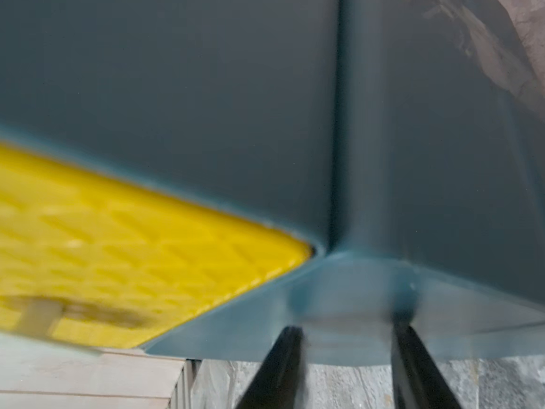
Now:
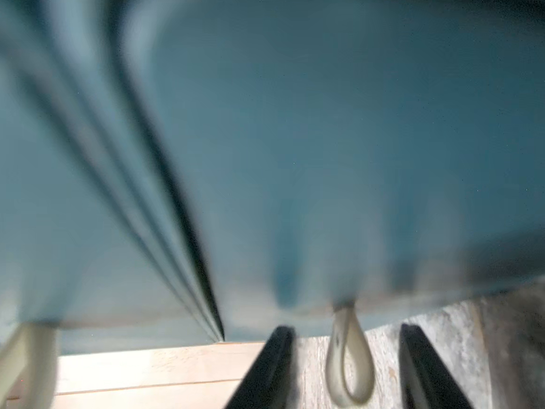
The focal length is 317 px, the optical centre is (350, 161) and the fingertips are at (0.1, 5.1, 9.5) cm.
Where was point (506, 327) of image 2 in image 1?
[494, 375]
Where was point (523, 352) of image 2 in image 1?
[502, 389]
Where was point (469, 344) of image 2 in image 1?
[465, 383]
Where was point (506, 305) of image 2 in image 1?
[495, 363]
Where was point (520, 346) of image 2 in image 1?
[501, 386]
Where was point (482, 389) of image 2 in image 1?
out of view
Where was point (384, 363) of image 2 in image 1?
[379, 391]
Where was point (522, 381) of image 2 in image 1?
[500, 405]
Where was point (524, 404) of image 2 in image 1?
out of view
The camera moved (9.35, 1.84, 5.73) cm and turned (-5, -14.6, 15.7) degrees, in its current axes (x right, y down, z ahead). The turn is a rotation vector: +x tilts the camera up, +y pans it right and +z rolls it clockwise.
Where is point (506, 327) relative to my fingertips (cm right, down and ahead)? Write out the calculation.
In image 1: (494, 375)
Lens distortion: small
Without the rotation = (494, 375) rotated by (5, 14.6, -15.7) degrees = (655, 309)
Disparity in x = 655 - 506 = 149 px
Pixels from centre = 655 - 350 = 305 px
Depth = (focal length · move right - pixels from centre · move ahead) / disparity = (317 · 9.35 - 305 · 5.73) / 149 = (2963.95 - 1747.65) / 149 = 1216.3 / 149 = 8.2 cm
Right of the camera ≈ 4.0 cm
Down from the camera ≈ 4.0 cm
From the fingertips = (right, down, depth) - fingertips = (4.0, 4.0, 8.2) - (0.1, 5.1, 9.5) = (3.9, -1.1, -1.3) cm
Between the fingers? maybe
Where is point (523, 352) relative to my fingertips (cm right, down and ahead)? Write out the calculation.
In image 1: (502, 389)
Lens distortion: small
Without the rotation = (502, 389) rotated by (5, 14.6, -15.7) degrees = (670, 323)
Disparity in x = 670 - 523 = 147 px
Pixels from centre = 670 - 350 = 320 px
Depth = (focal length · move right - pixels from centre · move ahead) / disparity = (317 · 9.35 - 320 · 5.73) / 147 = (2963.95 - 1833.6) / 147 = 1130.35 / 147 = 7.7 cm
Right of the camera ≈ 4.2 cm
Down from the camera ≈ 4.3 cm
From the fingertips = (right, down, depth) - fingertips = (4.2, 4.3, 7.7) - (0.1, 5.1, 9.5) = (4.1, -0.8, -1.8) cm
Between the fingers? maybe
